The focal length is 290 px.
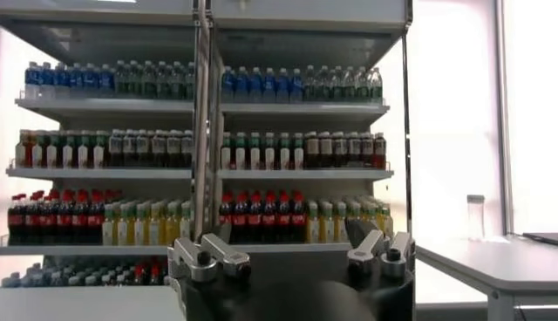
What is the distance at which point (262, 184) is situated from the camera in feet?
5.627

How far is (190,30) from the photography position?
4.710 feet

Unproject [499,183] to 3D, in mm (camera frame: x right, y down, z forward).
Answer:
(1600, 146, 2116)

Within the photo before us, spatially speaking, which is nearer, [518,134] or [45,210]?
[45,210]

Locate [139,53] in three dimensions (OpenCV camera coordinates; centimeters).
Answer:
(-83.1, -64.2, 167.8)

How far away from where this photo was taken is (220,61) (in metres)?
1.437

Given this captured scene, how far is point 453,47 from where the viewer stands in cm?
213.5

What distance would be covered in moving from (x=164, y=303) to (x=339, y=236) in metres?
0.988

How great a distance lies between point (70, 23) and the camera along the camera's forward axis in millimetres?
1387

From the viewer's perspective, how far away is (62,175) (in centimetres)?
136.3

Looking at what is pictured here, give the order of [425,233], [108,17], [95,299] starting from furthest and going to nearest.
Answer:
[425,233] > [108,17] > [95,299]

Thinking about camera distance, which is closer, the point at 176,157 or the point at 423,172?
the point at 176,157

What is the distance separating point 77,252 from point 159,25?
1.137 metres

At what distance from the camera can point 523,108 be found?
2149 mm

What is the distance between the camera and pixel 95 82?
4.781 ft

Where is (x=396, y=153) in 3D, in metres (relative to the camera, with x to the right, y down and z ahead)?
(0.767, -0.072, 1.944)

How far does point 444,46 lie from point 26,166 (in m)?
2.696

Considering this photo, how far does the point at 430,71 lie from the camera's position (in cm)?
210.7

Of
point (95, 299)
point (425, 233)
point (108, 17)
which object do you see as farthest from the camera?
point (425, 233)

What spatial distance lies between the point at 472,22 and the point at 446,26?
0.677ft

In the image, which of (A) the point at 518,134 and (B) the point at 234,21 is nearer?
(B) the point at 234,21

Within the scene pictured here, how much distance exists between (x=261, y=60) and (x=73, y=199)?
4.059 feet

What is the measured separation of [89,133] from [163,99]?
1.288 feet
